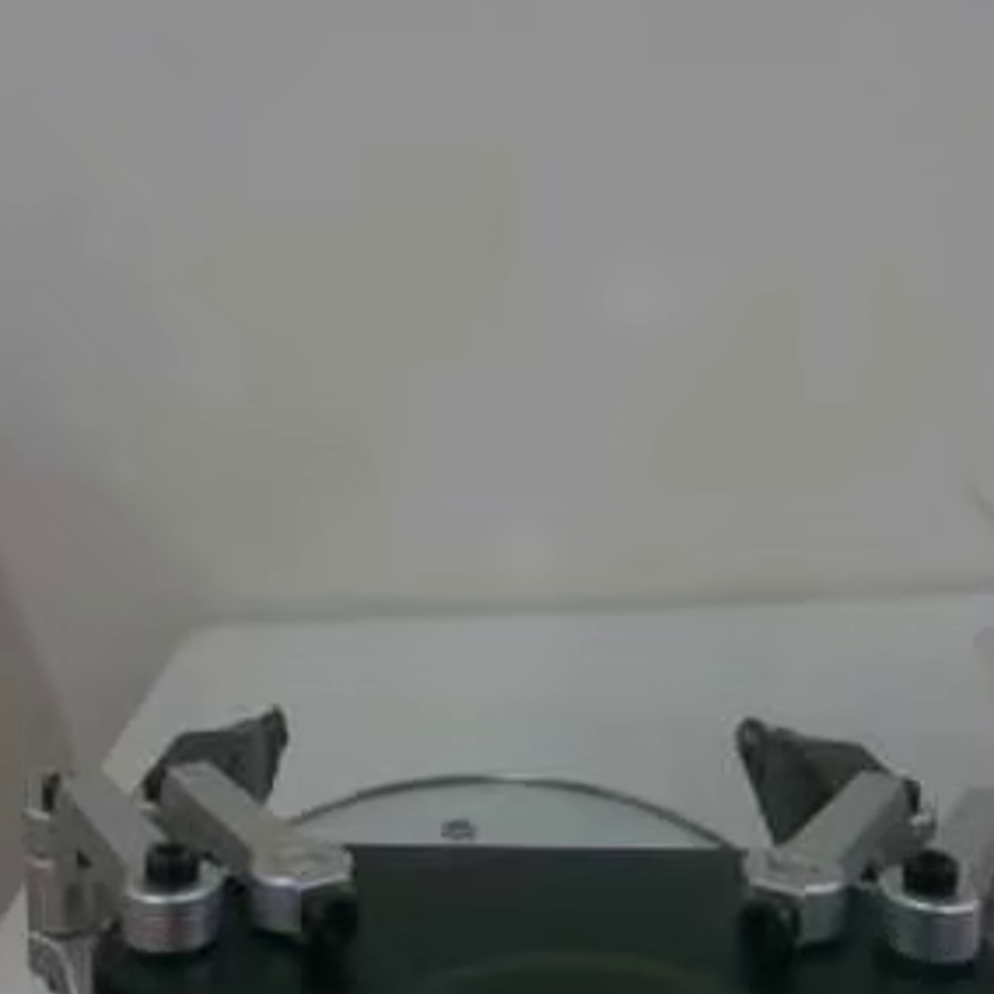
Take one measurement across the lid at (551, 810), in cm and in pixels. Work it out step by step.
True span: about 16.0 cm
Endpoints: (320, 807), (677, 813)
Apparent span = sqrt((677 - 320)^2 + (813 - 807)^2) = 357 px
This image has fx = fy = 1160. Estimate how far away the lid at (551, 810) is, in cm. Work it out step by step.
Depth = focal length * true span / apparent span = 1160 * 16.0 / 357 = 52.0 cm
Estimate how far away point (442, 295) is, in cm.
64.7
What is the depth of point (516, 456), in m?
0.671
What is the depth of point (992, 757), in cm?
51.4
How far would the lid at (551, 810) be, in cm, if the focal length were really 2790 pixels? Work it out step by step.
Depth = focal length * true span / apparent span = 2790 * 16.0 / 357 = 125.0 cm
